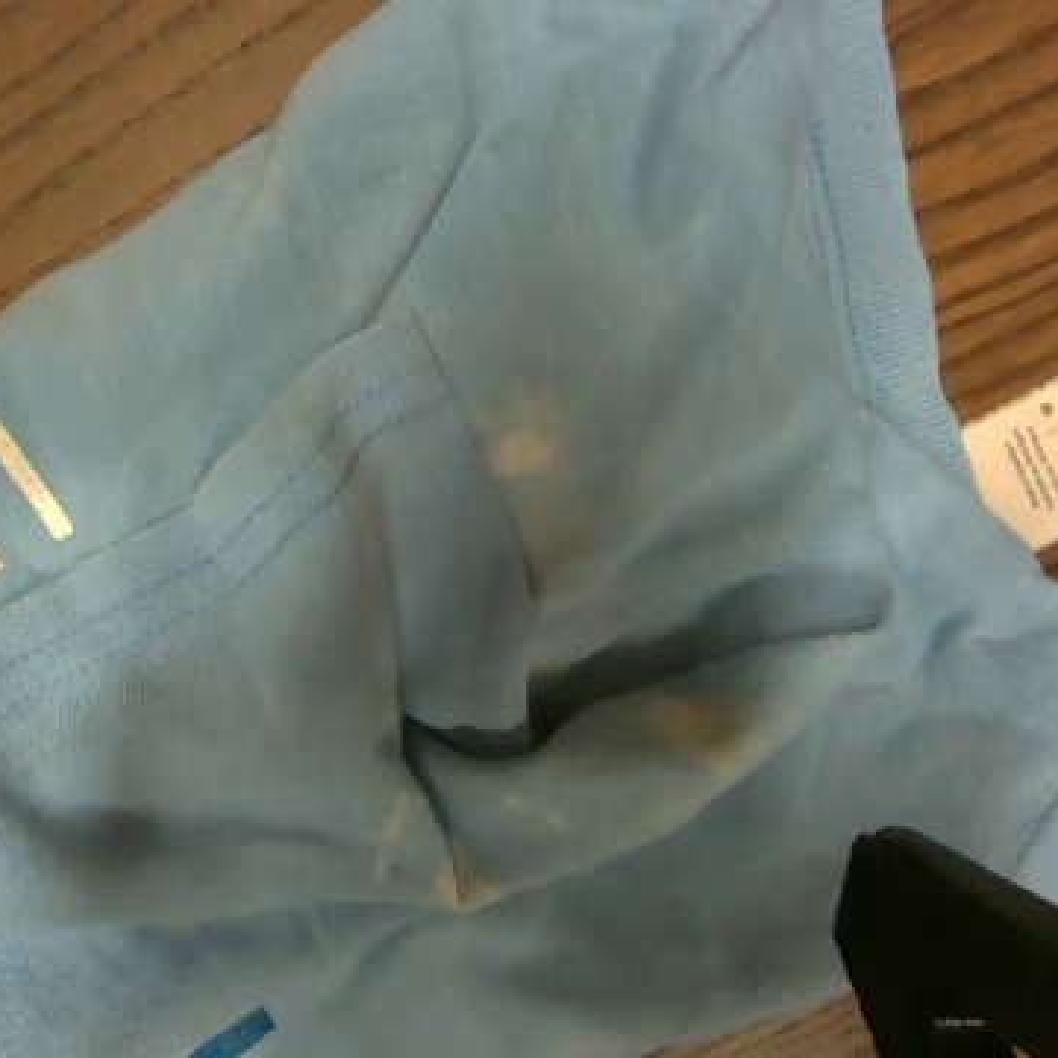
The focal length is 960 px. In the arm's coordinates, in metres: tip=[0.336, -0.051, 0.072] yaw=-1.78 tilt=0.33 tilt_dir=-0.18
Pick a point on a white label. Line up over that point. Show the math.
White label: pixel (1035, 445)
Spot straight below the gripper: (400, 701)
Error right in the picture ≈ 0.114 m
Error up in the picture ≈ 0.043 m
Picture right, in the arm's axes = (cos(yaw), sin(yaw)) = (cos(-1.78), sin(-1.78)) = (-0.208, -0.978)
Picture up, in the arm's axes = (-sin(yaw), cos(yaw)) = (0.978, -0.208)
Move = error right × picture right + error up × picture up = 0.114 × (-0.208, -0.978) + 0.043 × (0.978, -0.208) = (0.018, -0.120) m
Goal = tip + move = (0.336, -0.051) + (0.018, -0.120) = (0.354, -0.171) m
Distance to move = √(0.018² + (-0.120)²) = 0.121 m
Lined up before moving (within 0.02 m)? 0.121 ≥ 0.02, so no
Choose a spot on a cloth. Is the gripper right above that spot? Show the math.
Cloth: pixel (401, 598)
Spot straight below the gripper: (400, 701)
Error right in the picture ≈ 0.000 m
Error up in the picture ≈ 0.016 m
Picture right, in the arm's axes = (cos(yaw), sin(yaw)) = (cos(-1.78), sin(-1.78)) = (-0.208, -0.978)
Picture up, in the arm's axes = (-sin(yaw), cos(yaw)) = (0.978, -0.208)
Move = error right × picture right + error up × picture up = 0.000 × (-0.208, -0.978) + 0.016 × (0.978, -0.208) = (0.016, -0.003) m
Goal = tip + move = (0.336, -0.051) + (0.016, -0.003) = (0.352, -0.054) m
Distance to move = √(0.016² + (-0.003)²) = 0.016 m
Lined up (within 0.02 m)? 0.016 < 0.02, so yes
